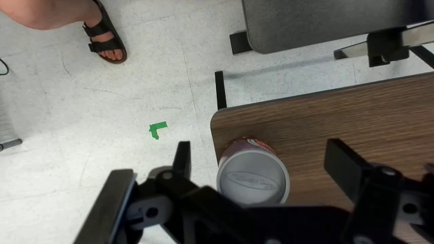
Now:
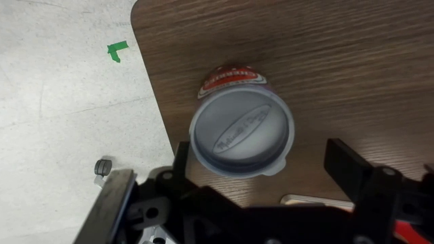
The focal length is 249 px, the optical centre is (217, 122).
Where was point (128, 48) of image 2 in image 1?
[167, 127]
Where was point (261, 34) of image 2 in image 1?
[296, 135]
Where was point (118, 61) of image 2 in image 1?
[157, 138]
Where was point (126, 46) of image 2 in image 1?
[166, 125]
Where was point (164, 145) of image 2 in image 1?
hidden
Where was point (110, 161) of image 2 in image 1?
hidden
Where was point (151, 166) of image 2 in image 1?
hidden
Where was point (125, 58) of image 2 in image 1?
[163, 136]
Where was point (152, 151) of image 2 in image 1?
hidden
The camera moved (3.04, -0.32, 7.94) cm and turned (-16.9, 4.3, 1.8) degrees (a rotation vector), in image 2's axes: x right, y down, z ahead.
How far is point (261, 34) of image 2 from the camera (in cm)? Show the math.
Match in image 1: (296, 135)
Lens distortion: small
Corrected for the turn = (296, 135) rotated by (16.9, -4.3, -1.8) degrees = (277, 59)
Parallax in y = 59 - 34 = 25 px
Pixels from centre = 59 - 122 = -63 px
Depth = (focal length * move down - pixels from centre * move ahead) / parallax = (249 * (-0.32) - (-63) * 7.94) / 25 = (-79.68 - (-500.22)) / 25 = 420.54 / 25 = 16.8 cm
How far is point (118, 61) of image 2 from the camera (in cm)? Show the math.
Match in image 1: (157, 138)
Lens distortion: small
Corrected for the turn = (157, 138) rotated by (16.9, -4.3, -1.8) degrees = (134, 65)
Parallax in x = 134 - 118 = 16 px
Pixels from centre = 134 - 217 = -83 px
Depth = (focal length * move right - pixels from centre * move ahead) / parallax = (249 * 3.04 - (-83) * 7.94) / 16 = (756.96 - (-659.02)) / 16 = 1415.98 / 16 = 88.5 cm
